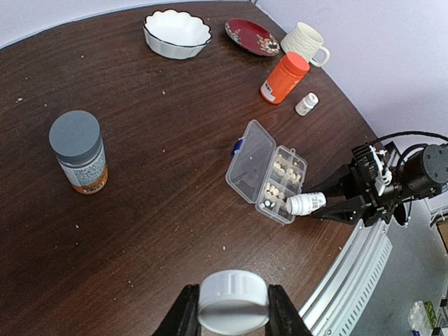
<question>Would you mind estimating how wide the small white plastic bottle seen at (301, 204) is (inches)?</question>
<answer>I'd put it at 1.3 in.</answer>
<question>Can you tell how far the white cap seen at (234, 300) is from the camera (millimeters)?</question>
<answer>It's 74 mm away.</answer>
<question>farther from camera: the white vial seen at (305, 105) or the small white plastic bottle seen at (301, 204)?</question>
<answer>It's the white vial.</answer>
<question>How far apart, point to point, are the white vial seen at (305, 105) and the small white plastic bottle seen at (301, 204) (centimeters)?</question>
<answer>Straight line: 24.0 cm.</answer>
